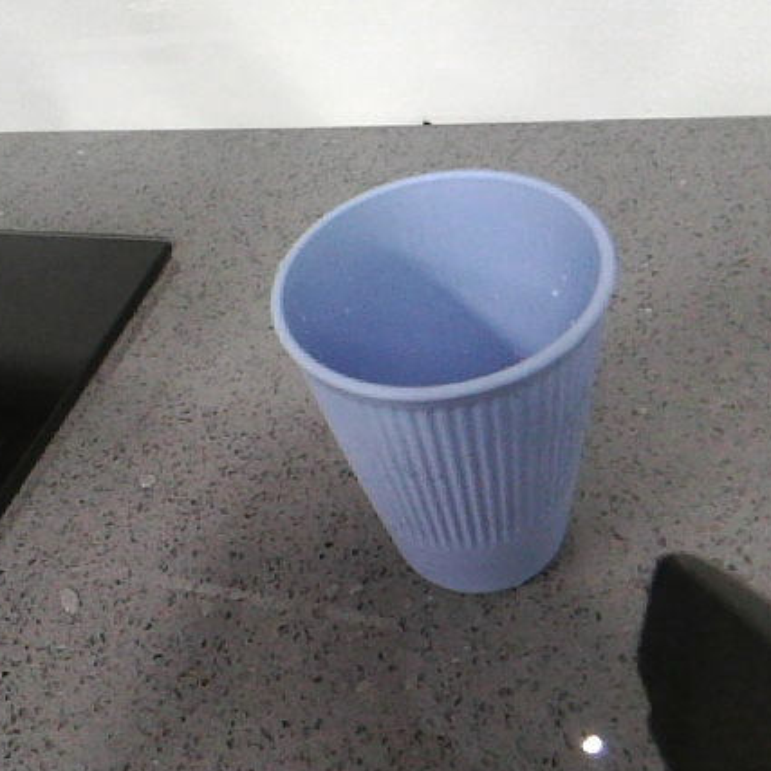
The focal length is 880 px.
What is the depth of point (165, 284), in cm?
41.8
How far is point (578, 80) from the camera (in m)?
0.412
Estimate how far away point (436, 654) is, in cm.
26.2
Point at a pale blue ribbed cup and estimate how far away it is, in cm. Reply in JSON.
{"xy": [437, 309], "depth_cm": 25.4}
